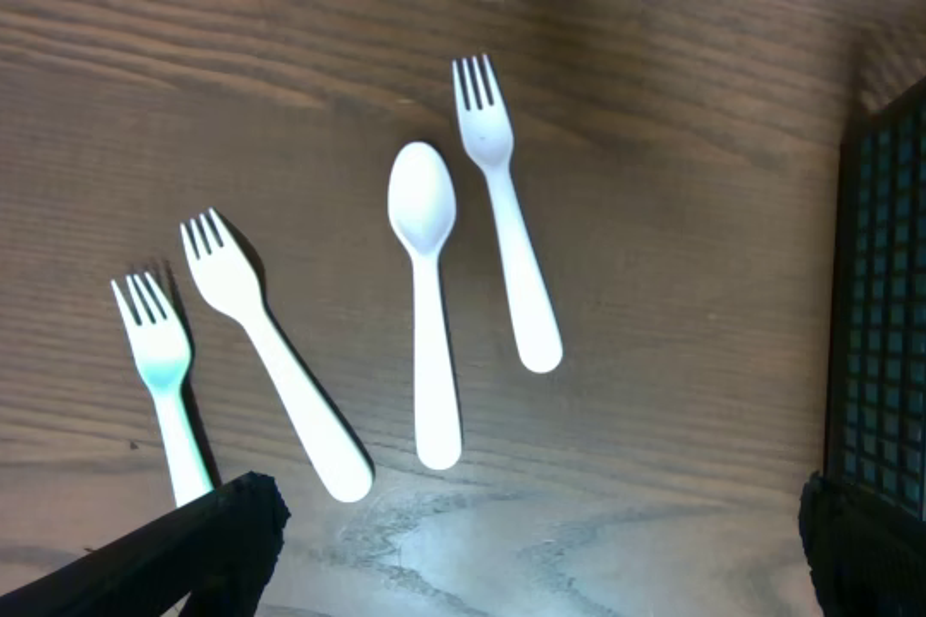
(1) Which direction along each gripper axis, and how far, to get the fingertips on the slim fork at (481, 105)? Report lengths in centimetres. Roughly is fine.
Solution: 3 centimeters to the left, then 4 centimeters up, then 23 centimeters forward
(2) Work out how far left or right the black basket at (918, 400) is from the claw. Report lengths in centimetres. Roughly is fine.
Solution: 16 centimeters to the right
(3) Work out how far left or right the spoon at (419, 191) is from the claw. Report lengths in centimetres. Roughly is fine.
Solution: 6 centimeters to the left
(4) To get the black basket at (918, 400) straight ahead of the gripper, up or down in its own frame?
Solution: down
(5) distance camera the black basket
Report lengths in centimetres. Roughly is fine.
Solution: 22 centimeters
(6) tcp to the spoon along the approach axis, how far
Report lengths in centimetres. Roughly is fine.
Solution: 20 centimeters
